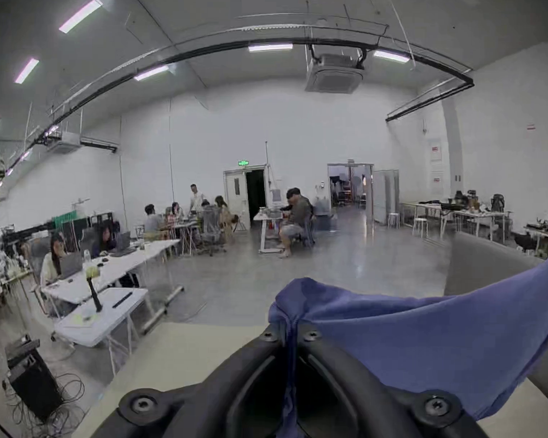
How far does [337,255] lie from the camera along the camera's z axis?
383.0 centimetres

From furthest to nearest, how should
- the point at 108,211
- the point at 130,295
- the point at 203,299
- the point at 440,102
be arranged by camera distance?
the point at 108,211 > the point at 440,102 > the point at 203,299 > the point at 130,295

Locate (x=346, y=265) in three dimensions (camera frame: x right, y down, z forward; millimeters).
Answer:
(1223, 788, 3265)

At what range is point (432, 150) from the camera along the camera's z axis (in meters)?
5.939

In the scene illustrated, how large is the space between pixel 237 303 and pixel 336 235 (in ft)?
12.137

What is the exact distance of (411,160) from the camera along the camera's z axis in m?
6.424

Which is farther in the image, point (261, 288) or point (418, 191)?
point (418, 191)

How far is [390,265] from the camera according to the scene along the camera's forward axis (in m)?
3.058

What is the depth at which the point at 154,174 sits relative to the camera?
6.671 metres

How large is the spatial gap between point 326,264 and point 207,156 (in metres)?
5.359

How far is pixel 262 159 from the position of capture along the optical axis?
6615 millimetres

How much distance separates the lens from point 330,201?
264.84 inches

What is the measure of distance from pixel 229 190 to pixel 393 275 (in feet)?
18.504

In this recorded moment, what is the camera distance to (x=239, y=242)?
538.1 cm

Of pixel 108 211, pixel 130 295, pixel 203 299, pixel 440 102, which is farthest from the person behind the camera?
pixel 108 211

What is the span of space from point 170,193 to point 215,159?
202.5 cm

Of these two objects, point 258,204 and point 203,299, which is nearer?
point 203,299

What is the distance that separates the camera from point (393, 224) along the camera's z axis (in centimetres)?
570.4

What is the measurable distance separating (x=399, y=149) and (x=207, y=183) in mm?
6999

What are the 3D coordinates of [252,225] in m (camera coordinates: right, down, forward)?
(-0.758, 0.235, 7.154)

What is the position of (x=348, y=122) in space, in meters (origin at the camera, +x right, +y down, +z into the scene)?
(2.518, -3.396, 6.369)

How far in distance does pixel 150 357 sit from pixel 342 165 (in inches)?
279.20

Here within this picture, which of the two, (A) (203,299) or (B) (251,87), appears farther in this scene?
(B) (251,87)
